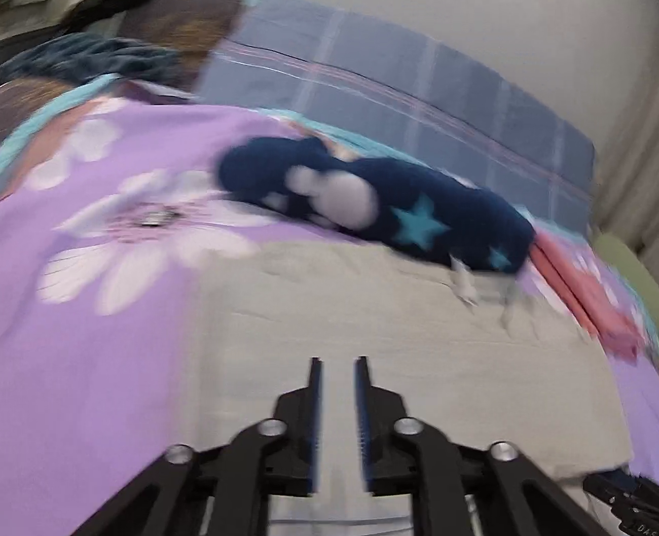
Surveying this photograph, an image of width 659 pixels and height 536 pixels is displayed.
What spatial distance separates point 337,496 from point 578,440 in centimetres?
23.5

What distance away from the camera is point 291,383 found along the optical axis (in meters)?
0.173

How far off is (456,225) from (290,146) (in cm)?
18.9

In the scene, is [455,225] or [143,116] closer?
[455,225]

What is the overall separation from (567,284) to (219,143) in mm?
580

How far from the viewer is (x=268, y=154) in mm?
311

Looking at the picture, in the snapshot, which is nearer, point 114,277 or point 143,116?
point 114,277

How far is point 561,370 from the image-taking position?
250 millimetres

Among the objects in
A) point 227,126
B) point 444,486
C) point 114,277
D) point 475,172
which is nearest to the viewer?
point 444,486

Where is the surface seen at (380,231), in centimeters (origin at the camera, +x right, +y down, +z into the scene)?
(5.1, -3.6, 31.0)

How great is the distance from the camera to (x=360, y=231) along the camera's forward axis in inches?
12.46

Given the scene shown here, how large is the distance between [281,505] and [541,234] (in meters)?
0.593

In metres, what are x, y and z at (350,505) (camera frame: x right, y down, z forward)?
(0.009, 0.115, 0.121)

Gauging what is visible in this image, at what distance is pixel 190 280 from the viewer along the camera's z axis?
215 mm

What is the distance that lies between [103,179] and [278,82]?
55.5 centimetres

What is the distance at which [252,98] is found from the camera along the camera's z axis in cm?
66.6

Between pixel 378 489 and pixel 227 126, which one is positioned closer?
pixel 378 489

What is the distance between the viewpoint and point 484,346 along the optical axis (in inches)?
9.55

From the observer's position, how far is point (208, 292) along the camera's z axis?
21.0 cm

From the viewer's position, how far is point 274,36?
696 millimetres

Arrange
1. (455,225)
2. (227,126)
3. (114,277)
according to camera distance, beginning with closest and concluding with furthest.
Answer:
1. (114,277)
2. (455,225)
3. (227,126)

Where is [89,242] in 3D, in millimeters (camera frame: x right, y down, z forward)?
(-223, -28, 229)

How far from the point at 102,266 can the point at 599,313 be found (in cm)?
58.5
